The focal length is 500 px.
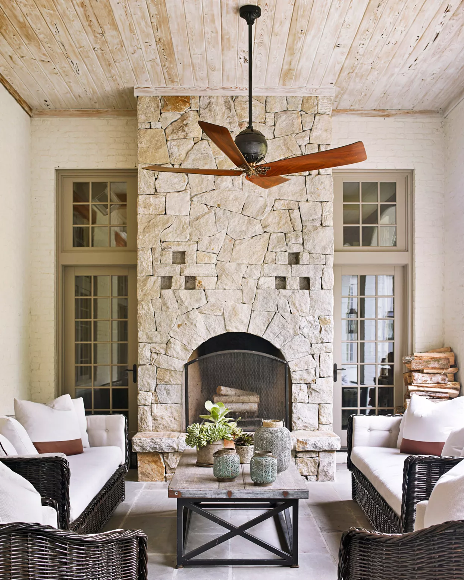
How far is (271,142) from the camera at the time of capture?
4781 millimetres

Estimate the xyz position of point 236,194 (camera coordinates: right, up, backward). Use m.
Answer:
(0.04, 0.91, -4.76)

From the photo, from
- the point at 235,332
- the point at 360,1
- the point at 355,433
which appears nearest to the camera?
the point at 360,1

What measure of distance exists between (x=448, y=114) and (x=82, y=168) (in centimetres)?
387

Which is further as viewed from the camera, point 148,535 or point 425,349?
point 425,349

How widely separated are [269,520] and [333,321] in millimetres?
2242

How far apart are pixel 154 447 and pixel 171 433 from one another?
0.21m

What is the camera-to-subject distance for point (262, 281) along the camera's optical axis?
15.5ft

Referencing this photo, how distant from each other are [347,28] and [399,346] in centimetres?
316

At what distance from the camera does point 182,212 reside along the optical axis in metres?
4.75

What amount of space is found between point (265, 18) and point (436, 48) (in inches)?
57.4

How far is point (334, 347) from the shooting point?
5340mm

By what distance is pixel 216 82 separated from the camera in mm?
4629

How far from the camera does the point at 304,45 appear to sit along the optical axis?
3988 mm

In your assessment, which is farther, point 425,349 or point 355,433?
point 425,349

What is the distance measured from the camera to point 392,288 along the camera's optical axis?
5363 mm

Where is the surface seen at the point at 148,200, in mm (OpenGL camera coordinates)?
(-799, 857, -4750)

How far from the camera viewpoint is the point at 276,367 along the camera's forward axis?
15.7 feet

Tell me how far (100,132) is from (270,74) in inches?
76.6

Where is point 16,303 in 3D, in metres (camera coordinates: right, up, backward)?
(-2.11, -0.13, -4.86)

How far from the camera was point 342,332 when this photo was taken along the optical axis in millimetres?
5348

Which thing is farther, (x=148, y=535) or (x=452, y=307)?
(x=452, y=307)

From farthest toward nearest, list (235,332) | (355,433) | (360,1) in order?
(235,332) → (355,433) → (360,1)
